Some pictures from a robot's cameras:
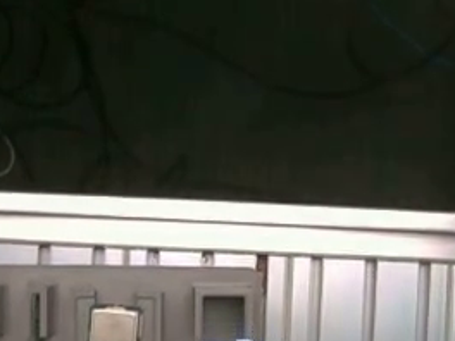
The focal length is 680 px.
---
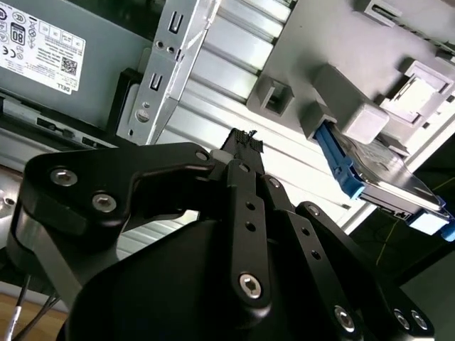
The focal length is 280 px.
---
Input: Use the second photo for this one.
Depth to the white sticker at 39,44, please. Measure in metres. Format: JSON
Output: {"result_m": 0.183}
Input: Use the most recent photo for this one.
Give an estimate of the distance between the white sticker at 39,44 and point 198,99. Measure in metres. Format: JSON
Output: {"result_m": 0.198}
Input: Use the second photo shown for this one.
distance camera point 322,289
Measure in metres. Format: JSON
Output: {"result_m": 0.072}
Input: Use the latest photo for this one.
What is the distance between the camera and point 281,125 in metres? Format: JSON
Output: {"result_m": 0.372}
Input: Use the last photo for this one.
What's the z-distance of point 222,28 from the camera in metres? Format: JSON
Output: {"result_m": 0.314}
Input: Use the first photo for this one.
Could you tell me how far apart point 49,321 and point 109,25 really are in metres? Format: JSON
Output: {"result_m": 0.980}
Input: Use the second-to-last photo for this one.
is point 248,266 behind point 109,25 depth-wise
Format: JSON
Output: {"result": false}
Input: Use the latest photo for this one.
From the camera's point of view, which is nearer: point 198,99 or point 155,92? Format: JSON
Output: {"result": "point 155,92"}
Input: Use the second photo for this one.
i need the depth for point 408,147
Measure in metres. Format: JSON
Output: {"result_m": 0.383}
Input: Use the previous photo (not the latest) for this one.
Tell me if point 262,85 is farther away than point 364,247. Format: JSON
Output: {"result": true}
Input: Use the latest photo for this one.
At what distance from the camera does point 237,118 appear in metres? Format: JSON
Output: {"result_m": 0.373}
